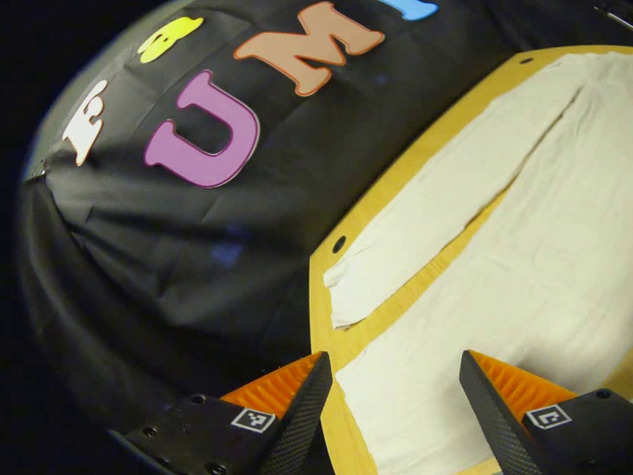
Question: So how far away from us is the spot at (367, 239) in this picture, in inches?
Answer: Its depth is about 19.8 inches.

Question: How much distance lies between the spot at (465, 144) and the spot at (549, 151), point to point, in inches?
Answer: Somewhere around 8.0 inches.

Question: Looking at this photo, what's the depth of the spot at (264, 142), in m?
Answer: 0.603 metres, roughly.

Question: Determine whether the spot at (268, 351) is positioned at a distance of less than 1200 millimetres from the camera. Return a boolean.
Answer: True

